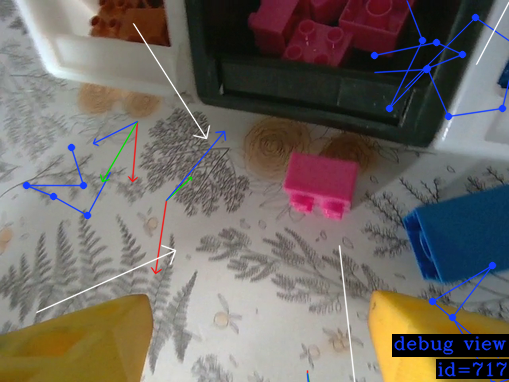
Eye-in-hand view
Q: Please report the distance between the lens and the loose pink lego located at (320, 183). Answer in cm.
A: 14.2 centimeters.
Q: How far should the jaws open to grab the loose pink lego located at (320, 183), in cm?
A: 3.2 centimeters.
